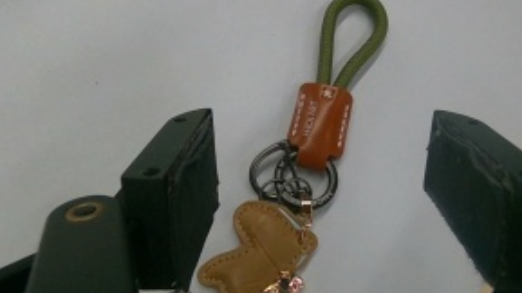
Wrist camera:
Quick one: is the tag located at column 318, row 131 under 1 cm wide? No
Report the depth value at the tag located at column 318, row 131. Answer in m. 0.173 m
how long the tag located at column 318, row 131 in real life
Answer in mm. 39 mm
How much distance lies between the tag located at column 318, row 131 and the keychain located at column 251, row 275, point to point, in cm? 6.6 cm
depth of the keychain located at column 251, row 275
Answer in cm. 15.2 cm
